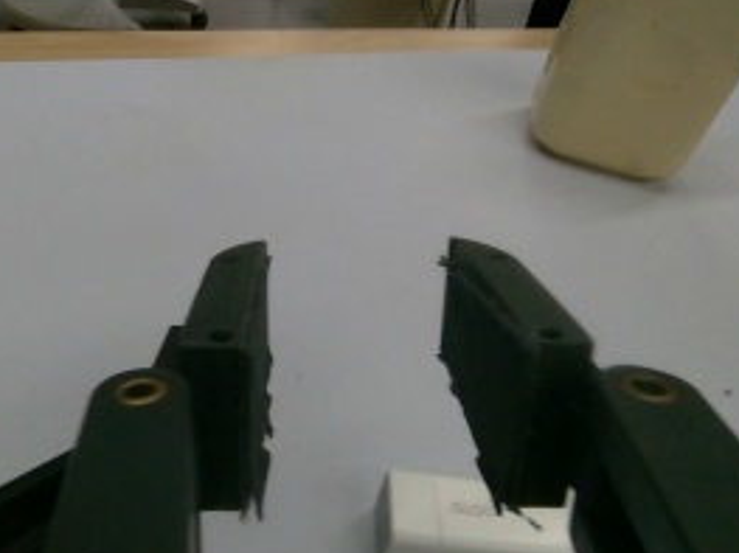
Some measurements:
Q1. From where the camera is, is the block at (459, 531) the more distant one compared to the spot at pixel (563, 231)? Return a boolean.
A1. False

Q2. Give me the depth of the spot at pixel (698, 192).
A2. Roughly 35.5cm.

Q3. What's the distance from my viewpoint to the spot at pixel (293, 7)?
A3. Roughly 200.1cm.

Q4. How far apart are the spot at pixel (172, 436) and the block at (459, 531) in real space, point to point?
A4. Roughly 10.5cm.

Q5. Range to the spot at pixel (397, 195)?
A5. Roughly 28.3cm.

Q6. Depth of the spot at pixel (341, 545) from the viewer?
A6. Roughly 15.4cm.

